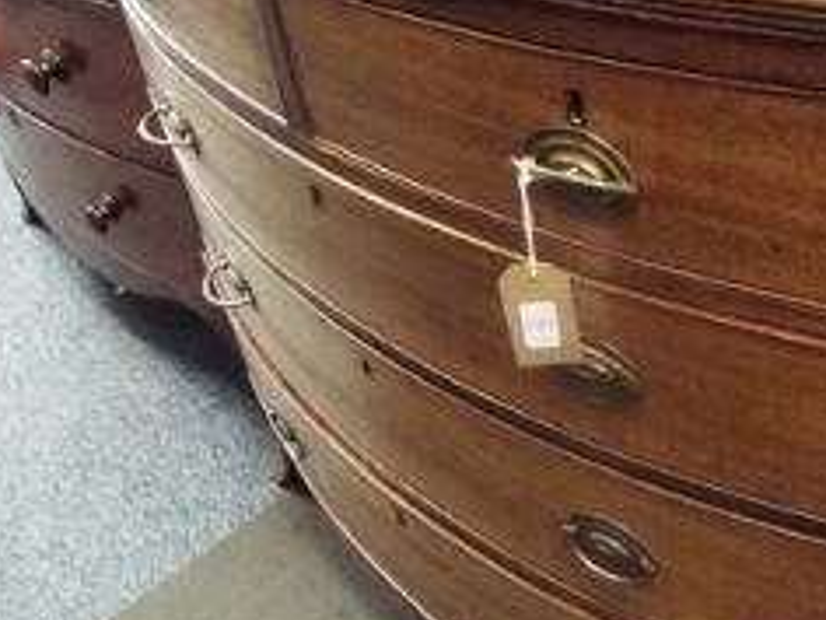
In camera coordinates, the graduated drawer at (631, 348) has a depth of 111.5 cm.
In camera coordinates, the paper price tag at (540, 317) has a depth of 111.7 cm.
The distance between the lens and point (694, 387) is 110.2 cm.
Relative to the camera, point (628, 380) sits at a depth of 113.3 cm.
The depth at point (540, 267) is 110.6 cm.
The camera is separated from point (775, 317) by 102.7 cm.
